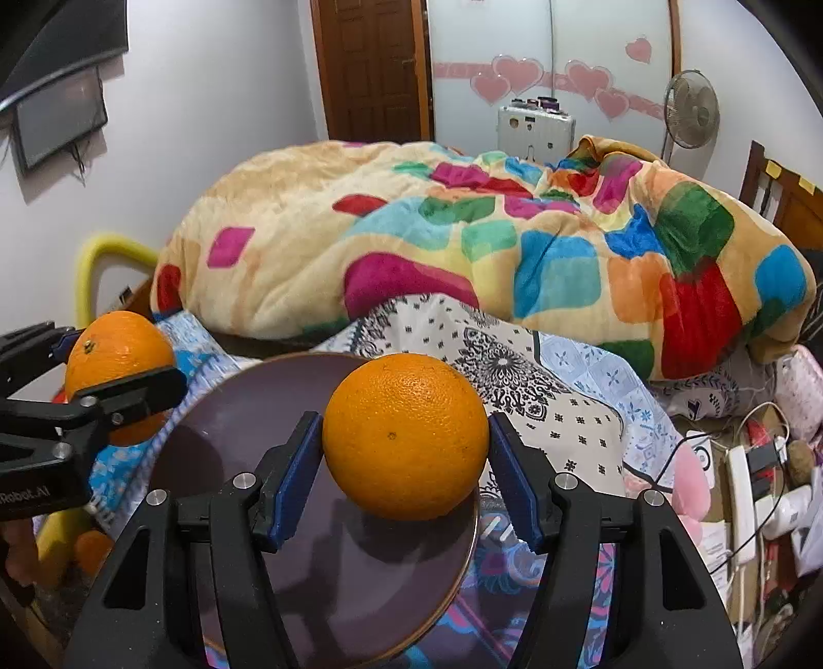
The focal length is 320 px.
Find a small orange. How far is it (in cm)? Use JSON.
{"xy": [404, 423], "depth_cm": 9.6}
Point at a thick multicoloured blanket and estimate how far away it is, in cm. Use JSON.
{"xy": [610, 249], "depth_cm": 37.3}
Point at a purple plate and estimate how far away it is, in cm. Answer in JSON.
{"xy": [361, 586], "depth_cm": 11.7}
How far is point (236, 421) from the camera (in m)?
0.189
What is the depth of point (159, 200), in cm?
101.5
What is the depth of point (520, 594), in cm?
11.0
